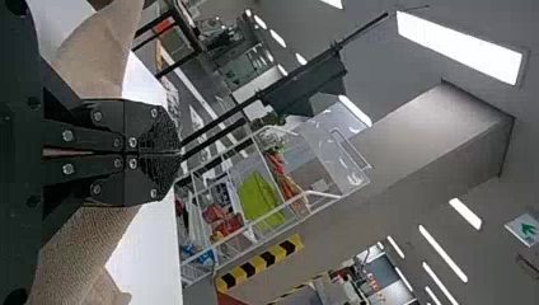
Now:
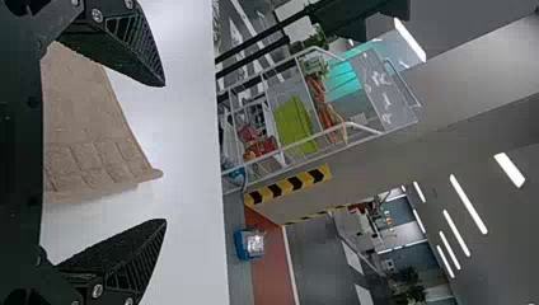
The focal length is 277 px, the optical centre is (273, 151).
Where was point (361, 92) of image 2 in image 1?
[316, 160]
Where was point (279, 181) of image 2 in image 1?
[250, 258]
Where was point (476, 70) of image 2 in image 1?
[410, 130]
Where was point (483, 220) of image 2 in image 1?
[460, 267]
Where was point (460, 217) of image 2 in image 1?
[440, 268]
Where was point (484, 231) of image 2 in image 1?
[465, 279]
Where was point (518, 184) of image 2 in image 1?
[477, 227]
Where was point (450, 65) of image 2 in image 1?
[389, 128]
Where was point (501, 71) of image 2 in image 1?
[430, 130]
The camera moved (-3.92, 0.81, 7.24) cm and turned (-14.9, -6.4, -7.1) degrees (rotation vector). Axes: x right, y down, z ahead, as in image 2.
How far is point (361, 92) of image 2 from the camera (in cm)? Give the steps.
Same point in image 1: (316, 160)
Lens distortion: small
With the camera's turn undone = (316, 160) rotated by (14.9, 6.4, 7.1) degrees = (353, 94)
Parallax in x = 353 - 361 = -8 px, too small to triangulate
Estimated depth ≈ 248.1 cm
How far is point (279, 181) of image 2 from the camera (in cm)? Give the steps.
Same point in image 1: (250, 258)
Lens distortion: small
With the camera's turn undone = (250, 258) rotated by (14.9, 6.4, 7.1) degrees = (274, 179)
Parallax in x = 274 - 279 = -5 px, too small to triangulate
Estimated depth ≈ 235.3 cm
